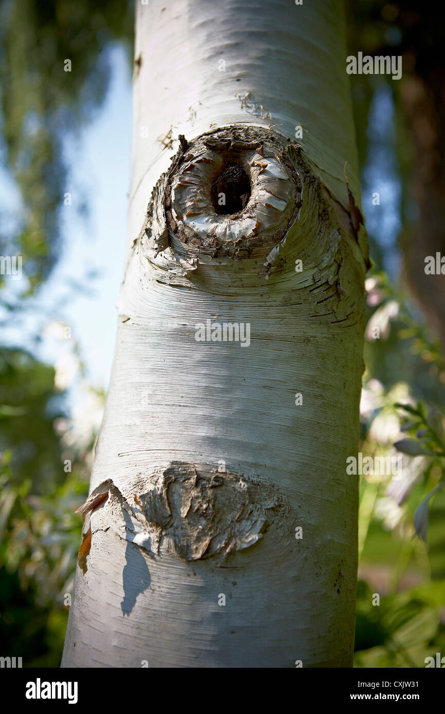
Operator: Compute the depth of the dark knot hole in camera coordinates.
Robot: Its depth is about 406 mm.
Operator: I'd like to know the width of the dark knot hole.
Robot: Close to 29 mm.
